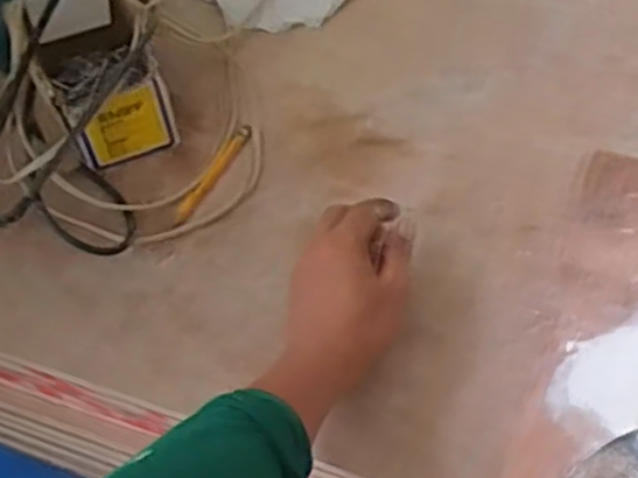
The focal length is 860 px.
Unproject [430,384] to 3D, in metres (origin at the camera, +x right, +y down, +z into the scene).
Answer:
(0.080, 0.104, 0.604)

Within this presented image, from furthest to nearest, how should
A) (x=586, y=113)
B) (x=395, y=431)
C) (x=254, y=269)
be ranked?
(x=586, y=113), (x=254, y=269), (x=395, y=431)

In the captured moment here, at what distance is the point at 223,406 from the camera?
47.2cm

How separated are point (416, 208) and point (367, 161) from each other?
6.9 cm

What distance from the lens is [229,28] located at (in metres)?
0.815

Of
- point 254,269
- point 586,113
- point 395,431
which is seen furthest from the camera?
point 586,113

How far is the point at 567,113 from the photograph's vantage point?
0.747m

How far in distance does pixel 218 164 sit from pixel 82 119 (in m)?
0.115

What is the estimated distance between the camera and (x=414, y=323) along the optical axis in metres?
0.627

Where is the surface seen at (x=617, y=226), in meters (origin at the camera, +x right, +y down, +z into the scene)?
(0.229, -0.008, 0.660)

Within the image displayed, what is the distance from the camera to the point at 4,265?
670 millimetres

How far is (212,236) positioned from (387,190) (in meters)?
0.145

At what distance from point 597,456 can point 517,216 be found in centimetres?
20.8

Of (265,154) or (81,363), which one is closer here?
(81,363)

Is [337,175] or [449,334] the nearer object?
[449,334]

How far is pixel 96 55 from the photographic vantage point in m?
0.754

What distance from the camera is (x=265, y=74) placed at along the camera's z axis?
0.784m

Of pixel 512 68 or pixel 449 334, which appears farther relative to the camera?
pixel 512 68

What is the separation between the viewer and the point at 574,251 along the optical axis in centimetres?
65.1

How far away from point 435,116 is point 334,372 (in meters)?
0.291

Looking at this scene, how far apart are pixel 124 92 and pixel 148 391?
0.761 ft

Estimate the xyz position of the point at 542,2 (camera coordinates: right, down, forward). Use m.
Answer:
(0.209, -0.216, 0.832)

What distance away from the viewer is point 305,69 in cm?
78.1
